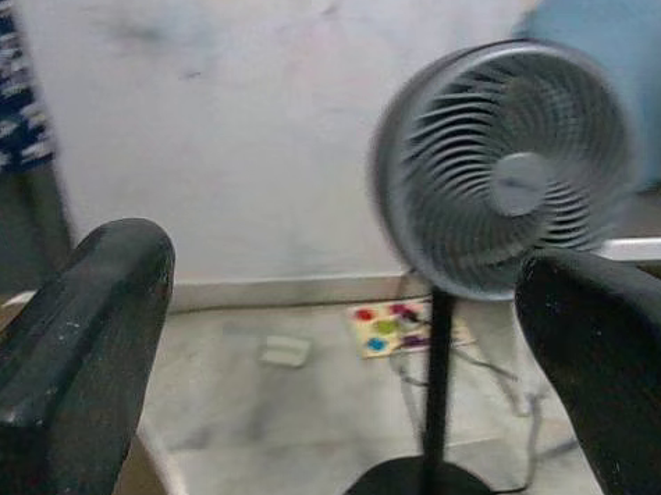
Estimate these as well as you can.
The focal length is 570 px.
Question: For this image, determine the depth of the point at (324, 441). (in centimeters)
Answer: roughly 111.0 centimeters

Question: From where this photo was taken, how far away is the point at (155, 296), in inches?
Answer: roughly 3.5 inches

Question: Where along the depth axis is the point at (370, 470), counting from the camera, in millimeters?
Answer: roughly 1026 millimeters

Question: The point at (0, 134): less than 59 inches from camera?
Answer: yes

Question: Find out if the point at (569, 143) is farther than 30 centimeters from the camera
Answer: yes

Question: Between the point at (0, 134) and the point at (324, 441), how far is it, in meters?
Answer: roughly 0.823 meters

